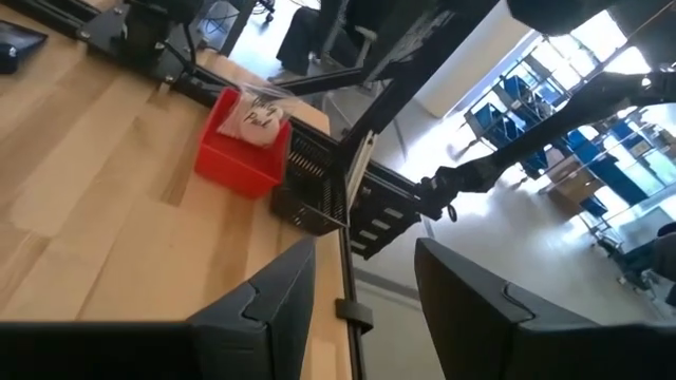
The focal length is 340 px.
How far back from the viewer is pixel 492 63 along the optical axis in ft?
12.887

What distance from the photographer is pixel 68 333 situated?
0.034 metres

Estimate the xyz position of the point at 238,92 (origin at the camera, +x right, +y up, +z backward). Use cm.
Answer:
(-15.0, 14.9, -50.3)

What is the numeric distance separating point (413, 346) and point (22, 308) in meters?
1.710

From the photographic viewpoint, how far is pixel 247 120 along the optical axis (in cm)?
49.9

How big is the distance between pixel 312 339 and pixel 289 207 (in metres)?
0.168

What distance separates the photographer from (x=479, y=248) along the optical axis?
2750 mm

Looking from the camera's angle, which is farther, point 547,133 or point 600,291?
point 600,291

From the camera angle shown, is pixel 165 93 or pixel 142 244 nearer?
pixel 142 244

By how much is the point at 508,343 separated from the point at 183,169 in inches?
17.26

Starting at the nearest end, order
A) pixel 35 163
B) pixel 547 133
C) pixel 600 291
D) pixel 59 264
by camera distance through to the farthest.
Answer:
pixel 59 264 < pixel 35 163 < pixel 547 133 < pixel 600 291

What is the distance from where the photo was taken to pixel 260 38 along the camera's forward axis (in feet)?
8.758

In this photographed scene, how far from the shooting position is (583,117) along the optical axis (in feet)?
1.809

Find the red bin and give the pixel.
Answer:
(241, 158)

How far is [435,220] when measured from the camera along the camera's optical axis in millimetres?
761

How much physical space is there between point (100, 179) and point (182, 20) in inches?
9.81

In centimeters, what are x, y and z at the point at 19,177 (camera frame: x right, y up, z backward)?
(-29.2, 1.4, -30.9)

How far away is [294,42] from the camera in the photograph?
89.68 inches
